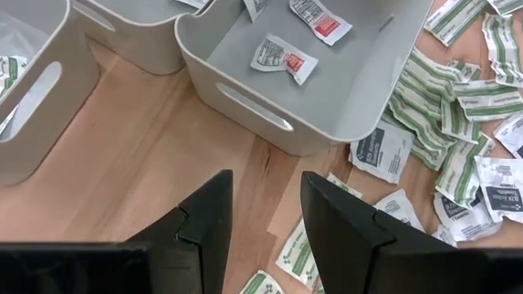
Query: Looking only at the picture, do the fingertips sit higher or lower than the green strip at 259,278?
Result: higher
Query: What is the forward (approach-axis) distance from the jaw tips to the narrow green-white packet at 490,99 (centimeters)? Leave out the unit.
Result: 18.1
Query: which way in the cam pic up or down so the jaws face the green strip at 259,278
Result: down
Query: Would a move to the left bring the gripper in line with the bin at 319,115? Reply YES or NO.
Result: NO
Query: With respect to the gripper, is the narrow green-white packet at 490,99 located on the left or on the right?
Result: right
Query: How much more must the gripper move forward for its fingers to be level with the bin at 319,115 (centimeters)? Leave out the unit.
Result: 15.2
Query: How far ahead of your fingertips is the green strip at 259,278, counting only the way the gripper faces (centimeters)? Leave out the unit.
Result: 7.2
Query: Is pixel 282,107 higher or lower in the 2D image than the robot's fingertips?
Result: higher
